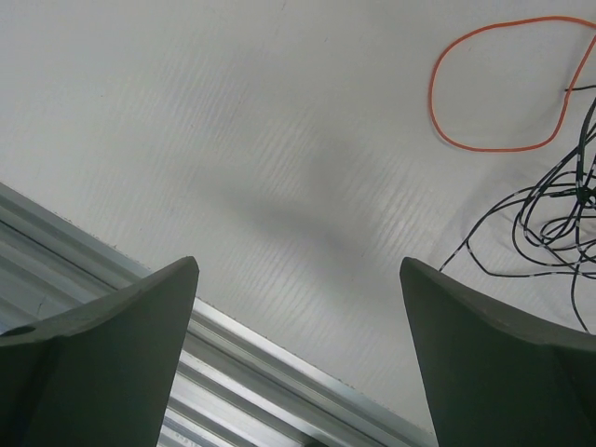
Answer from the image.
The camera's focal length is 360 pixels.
Are the camera and point column 330, row 350 separated by more than 600 millimetres? -> No
Depth estimate for point column 180, row 29, please. Measure in millimetres. -> 237
Give me the range from the camera to point column 578, row 260. Measure in millimetres. -> 242
depth of point column 407, row 120
Measure in millimetres. -> 239
